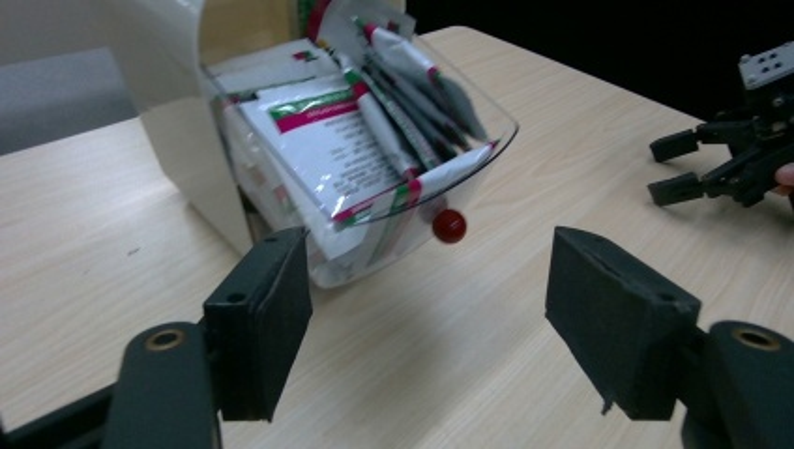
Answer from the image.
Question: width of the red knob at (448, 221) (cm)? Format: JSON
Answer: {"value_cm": 1.7}

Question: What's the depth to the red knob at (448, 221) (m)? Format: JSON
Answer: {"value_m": 0.210}

